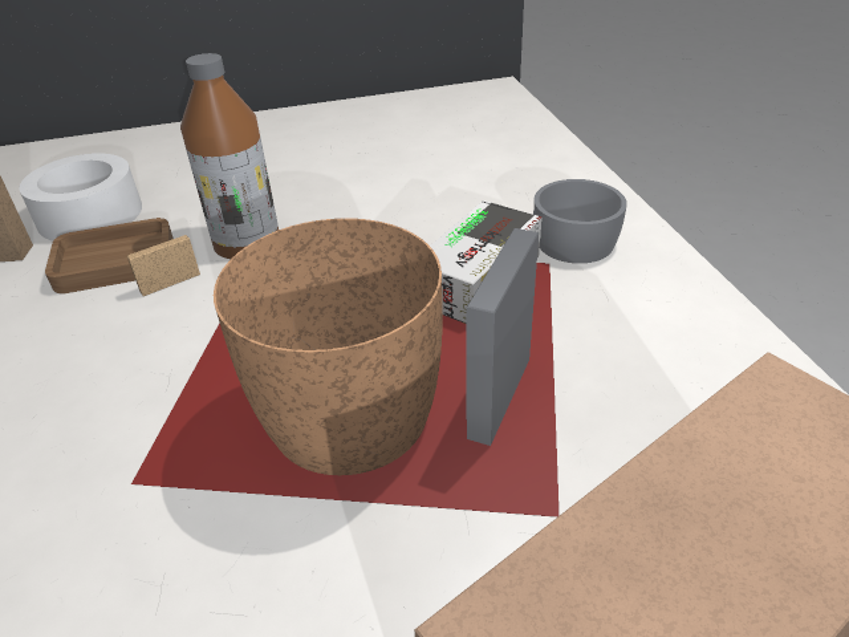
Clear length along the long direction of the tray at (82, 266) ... 0.099 metres
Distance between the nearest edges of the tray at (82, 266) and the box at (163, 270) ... 0.015 metres
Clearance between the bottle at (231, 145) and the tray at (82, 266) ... 0.039 metres
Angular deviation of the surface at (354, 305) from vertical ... 7°
